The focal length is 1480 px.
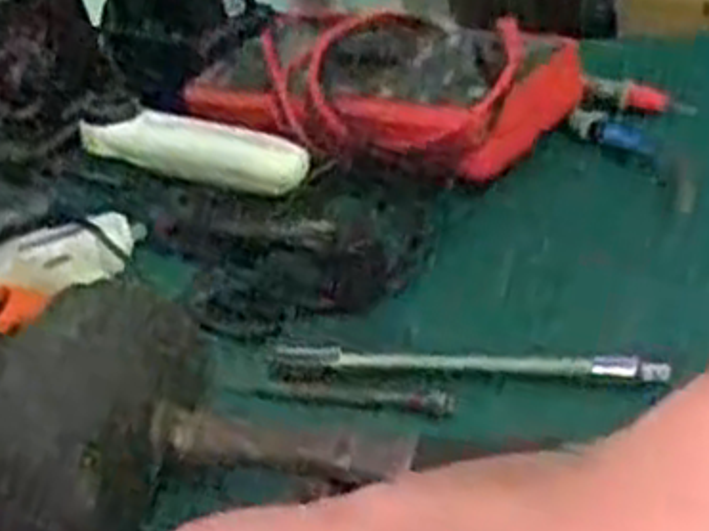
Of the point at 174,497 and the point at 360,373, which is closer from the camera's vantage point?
the point at 174,497

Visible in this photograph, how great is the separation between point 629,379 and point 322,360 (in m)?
0.112

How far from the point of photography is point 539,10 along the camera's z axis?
1.930 metres

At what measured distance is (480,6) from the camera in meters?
1.980

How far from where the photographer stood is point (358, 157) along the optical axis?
0.644 metres

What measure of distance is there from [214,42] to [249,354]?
0.906 ft

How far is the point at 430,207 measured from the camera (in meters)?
0.625

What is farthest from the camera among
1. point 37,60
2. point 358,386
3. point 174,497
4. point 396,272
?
point 37,60

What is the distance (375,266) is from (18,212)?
18.2cm

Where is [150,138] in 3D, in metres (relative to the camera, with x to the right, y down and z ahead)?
(-0.093, -0.058, 0.669)

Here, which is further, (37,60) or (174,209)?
(37,60)

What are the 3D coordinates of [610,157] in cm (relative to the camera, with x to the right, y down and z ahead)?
(11.0, -4.7, 64.0)

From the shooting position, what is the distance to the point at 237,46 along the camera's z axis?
0.781 metres

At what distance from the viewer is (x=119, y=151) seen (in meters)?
0.675

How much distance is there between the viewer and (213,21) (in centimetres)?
77.1

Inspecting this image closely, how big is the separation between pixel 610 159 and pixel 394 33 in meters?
0.128

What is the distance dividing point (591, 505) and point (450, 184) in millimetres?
427

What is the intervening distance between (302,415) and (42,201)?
21.4 cm

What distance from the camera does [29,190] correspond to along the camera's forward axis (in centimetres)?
68.5

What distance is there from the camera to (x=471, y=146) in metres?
0.628

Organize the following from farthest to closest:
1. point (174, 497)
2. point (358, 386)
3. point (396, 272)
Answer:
point (396, 272) > point (358, 386) > point (174, 497)

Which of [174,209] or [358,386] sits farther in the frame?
[174,209]

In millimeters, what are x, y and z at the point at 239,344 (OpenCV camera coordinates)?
(-43, 30, 558)
